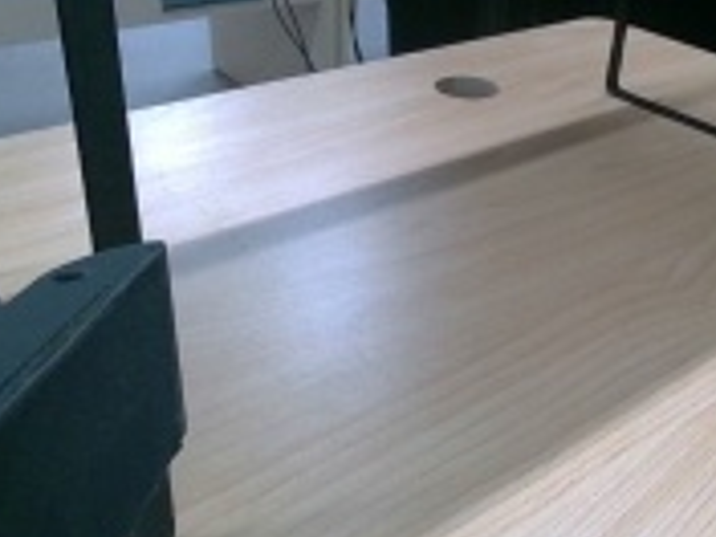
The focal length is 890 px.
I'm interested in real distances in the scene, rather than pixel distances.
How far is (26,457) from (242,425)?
0.306 metres

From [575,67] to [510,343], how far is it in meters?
0.475

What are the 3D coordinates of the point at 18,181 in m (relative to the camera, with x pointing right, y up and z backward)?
(-0.210, 0.056, -0.581)

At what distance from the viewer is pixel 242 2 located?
78.38 inches

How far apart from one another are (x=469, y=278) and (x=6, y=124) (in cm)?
201.7

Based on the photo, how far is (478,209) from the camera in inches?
21.40

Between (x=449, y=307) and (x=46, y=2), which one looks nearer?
(x=449, y=307)

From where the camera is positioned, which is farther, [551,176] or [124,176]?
[551,176]

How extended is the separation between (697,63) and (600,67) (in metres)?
0.108

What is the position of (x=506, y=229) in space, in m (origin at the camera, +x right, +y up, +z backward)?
(0.089, 0.023, -0.522)

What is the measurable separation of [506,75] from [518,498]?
0.538 m

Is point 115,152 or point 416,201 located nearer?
point 115,152

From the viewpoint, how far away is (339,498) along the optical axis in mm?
333

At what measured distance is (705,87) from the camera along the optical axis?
30.15 inches

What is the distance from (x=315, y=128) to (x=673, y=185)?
0.265 meters

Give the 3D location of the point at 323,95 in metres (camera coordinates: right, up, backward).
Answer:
(-0.026, 0.142, -0.729)

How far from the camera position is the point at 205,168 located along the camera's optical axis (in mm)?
599

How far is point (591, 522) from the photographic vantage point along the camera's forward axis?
0.317 m

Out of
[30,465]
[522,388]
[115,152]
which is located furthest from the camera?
[522,388]

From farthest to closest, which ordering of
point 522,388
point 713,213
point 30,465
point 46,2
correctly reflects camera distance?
1. point 46,2
2. point 713,213
3. point 522,388
4. point 30,465

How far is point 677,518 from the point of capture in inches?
12.47

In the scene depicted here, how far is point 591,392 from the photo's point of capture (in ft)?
1.257

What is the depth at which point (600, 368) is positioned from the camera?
15.71 inches
